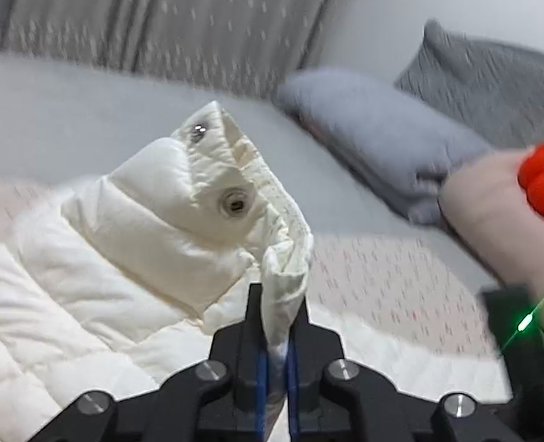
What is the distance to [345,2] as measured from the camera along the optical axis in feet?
7.07

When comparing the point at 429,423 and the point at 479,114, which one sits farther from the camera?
the point at 479,114

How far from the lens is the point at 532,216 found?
0.64 m

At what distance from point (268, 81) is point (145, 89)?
1.40 metres

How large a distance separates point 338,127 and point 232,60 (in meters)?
1.41

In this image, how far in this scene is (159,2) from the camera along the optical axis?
180.5cm

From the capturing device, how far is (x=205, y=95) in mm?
1169

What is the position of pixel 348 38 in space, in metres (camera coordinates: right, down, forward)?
(0.469, -1.123, 2.121)

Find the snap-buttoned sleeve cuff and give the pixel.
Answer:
[254, 219]

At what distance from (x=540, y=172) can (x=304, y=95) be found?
77.9 cm

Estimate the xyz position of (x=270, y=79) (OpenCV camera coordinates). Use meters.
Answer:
(-0.010, -0.894, 2.284)

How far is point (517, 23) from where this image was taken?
1169 millimetres

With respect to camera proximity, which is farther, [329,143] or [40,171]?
[329,143]

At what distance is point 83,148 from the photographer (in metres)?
0.58

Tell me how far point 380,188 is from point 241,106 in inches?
22.47

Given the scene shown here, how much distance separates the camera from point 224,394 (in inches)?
3.19

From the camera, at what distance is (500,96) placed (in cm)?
117.9

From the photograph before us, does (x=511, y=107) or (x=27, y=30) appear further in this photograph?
(x=27, y=30)
